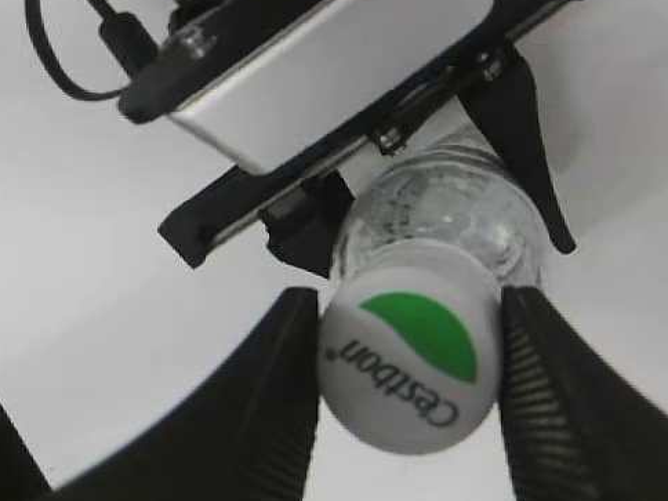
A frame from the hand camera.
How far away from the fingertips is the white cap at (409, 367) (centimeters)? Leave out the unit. 1
